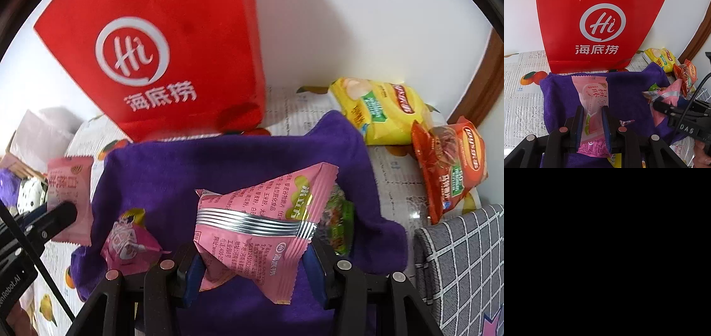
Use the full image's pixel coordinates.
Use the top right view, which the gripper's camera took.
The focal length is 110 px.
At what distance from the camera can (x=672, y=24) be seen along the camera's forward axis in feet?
1.127

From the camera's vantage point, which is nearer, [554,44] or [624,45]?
[554,44]

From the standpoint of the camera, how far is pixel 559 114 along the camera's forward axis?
18.8cm

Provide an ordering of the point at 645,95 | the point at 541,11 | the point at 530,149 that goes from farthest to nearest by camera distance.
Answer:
1. the point at 645,95
2. the point at 541,11
3. the point at 530,149

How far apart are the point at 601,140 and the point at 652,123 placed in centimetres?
15.5

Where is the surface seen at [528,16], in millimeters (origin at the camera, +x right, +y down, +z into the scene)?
(-207, -187, 193)

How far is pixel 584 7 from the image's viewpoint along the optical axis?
0.133 metres

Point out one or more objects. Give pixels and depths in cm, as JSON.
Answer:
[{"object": "purple cloth", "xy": [629, 89], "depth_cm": 28.4}, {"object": "pale pink peach packet", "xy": [592, 99], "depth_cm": 10.8}, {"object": "fruit-printed tablecloth", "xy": [506, 96], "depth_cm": 18.2}, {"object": "red bag", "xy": [594, 17], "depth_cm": 15.3}]

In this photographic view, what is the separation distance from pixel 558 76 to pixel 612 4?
0.597ft

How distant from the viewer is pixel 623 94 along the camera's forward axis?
10.67 inches

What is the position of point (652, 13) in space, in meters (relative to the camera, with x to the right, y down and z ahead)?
(0.096, -0.137, 0.168)

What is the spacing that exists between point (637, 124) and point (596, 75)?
0.494 feet

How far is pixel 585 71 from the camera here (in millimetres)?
285

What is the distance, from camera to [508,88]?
7.76 inches

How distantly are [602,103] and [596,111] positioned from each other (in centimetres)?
1.1

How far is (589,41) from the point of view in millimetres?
199

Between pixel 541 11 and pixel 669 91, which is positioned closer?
pixel 541 11

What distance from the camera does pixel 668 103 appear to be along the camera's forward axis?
0.540 ft
